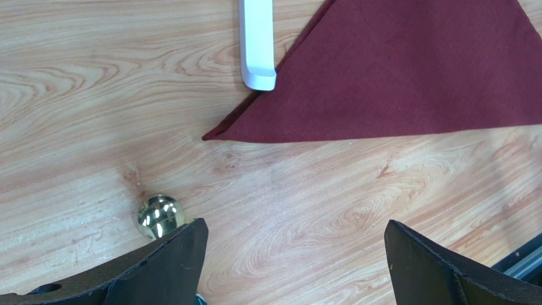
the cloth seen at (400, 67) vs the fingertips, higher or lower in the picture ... Higher.
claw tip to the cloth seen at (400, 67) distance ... 0.349 meters.
